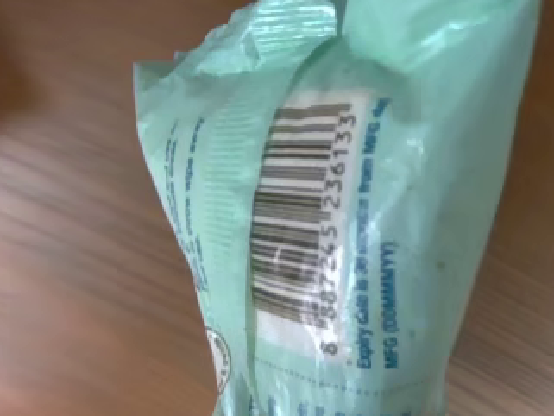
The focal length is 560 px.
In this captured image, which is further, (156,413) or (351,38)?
(156,413)

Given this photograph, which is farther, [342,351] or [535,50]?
[535,50]

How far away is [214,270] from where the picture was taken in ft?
0.254

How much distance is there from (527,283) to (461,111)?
0.075 m

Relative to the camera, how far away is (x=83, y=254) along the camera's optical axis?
0.172 meters

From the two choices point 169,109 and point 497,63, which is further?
point 169,109

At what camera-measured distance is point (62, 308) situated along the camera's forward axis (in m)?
0.181

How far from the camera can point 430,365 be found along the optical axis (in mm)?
64

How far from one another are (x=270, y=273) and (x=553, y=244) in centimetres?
8.1

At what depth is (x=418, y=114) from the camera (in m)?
0.066

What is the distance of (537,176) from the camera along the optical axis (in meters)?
0.118

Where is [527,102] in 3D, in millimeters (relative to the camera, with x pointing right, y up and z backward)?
(53, 22, -115)

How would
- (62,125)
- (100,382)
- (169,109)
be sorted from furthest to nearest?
(100,382)
(62,125)
(169,109)

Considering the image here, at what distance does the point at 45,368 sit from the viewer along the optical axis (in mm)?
193

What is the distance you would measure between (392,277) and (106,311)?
0.433 feet

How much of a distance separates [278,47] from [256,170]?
0.080ft

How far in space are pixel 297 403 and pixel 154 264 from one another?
10.5 cm

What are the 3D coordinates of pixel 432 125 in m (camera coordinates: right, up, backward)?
(0.018, 0.010, -0.065)

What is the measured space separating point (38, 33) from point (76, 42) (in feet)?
0.039

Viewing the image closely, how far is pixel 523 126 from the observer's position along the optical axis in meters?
0.116

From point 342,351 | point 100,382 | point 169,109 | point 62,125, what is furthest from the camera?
point 100,382

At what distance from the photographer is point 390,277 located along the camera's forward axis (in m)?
0.063

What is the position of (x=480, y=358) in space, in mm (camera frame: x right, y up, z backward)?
(51, -38, -135)
